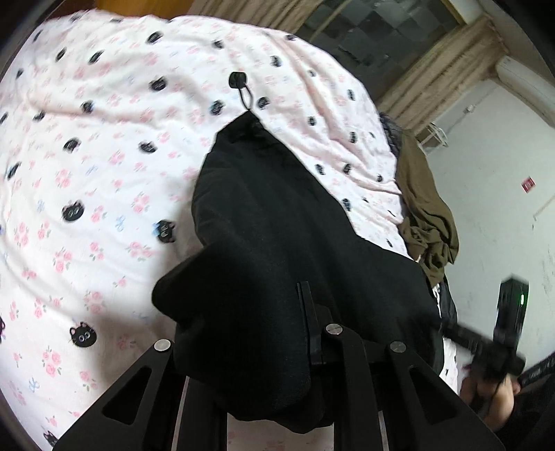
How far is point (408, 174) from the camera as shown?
2.191 feet

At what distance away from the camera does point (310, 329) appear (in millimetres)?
81

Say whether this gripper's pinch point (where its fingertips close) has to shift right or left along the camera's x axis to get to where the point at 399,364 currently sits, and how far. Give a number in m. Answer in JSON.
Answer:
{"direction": "right", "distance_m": 0.042}

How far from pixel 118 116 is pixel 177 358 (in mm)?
402

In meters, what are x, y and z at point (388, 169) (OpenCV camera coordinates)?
(0.390, -0.225, 0.665)

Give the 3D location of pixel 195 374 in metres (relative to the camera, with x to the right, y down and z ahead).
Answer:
(-0.030, 0.052, 0.061)

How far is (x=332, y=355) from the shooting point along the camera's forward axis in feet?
0.224

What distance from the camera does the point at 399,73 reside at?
123.4 centimetres

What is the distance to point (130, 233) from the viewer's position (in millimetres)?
194

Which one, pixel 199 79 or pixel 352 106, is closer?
pixel 199 79

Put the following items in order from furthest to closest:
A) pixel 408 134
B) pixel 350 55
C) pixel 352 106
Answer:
pixel 350 55
pixel 408 134
pixel 352 106

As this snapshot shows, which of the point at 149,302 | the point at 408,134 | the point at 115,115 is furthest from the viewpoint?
the point at 408,134

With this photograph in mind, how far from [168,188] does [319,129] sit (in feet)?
1.381

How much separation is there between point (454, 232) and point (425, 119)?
1.415 meters

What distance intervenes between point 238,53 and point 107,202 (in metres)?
0.409

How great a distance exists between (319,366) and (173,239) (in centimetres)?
21.5

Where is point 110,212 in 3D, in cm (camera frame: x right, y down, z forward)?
(-19.4, -2.4, 19.0)

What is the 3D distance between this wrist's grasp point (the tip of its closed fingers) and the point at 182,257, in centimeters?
14.4

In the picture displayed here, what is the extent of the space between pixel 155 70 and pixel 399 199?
2.613ft

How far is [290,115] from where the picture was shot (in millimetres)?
469

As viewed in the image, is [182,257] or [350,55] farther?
[350,55]

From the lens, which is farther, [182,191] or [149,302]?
[182,191]

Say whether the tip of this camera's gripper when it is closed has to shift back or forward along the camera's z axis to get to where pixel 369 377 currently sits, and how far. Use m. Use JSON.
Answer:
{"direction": "back", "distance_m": 0.080}

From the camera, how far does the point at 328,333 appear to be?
0.077 meters

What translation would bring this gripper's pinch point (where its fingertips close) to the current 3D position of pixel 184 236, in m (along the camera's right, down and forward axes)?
(-0.112, -0.031, 0.106)

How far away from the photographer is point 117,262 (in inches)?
6.74

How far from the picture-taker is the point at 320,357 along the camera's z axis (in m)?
0.068
